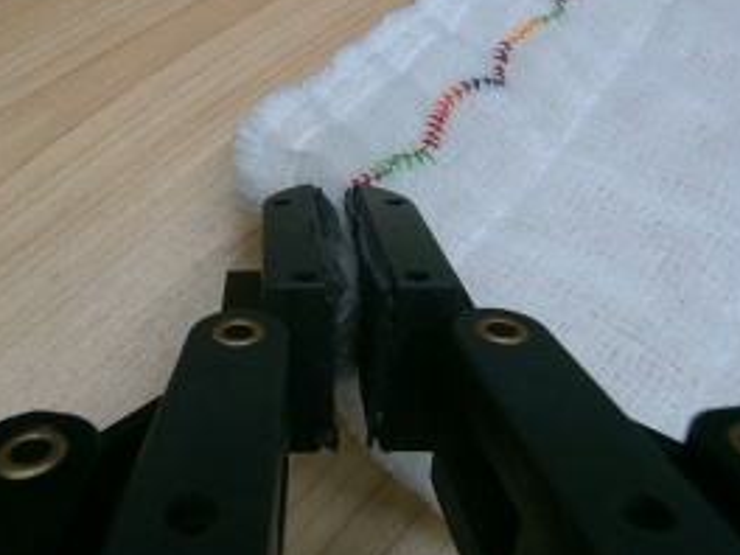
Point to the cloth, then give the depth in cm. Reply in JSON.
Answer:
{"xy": [679, 130], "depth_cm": 15.3}

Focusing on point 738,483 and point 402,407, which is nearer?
point 738,483

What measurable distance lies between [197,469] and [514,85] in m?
0.13

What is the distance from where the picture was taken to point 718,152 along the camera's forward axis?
0.15 meters

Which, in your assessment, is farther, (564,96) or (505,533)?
(564,96)

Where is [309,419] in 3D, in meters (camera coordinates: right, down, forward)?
(-0.009, 0.020, 0.086)

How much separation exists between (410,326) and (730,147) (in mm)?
111

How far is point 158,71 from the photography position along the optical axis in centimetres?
13.8

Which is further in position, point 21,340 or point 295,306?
point 21,340

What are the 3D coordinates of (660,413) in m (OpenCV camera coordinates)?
(0.048, 0.022, 0.108)

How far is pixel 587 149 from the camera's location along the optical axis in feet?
0.48

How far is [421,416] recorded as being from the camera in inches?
3.43

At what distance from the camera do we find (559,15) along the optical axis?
16.8cm

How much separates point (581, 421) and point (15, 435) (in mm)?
58

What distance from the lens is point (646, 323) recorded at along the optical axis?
0.388 feet

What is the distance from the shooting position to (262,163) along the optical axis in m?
0.12

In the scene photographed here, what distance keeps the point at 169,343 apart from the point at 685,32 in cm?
15.9

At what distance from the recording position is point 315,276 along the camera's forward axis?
0.277 feet
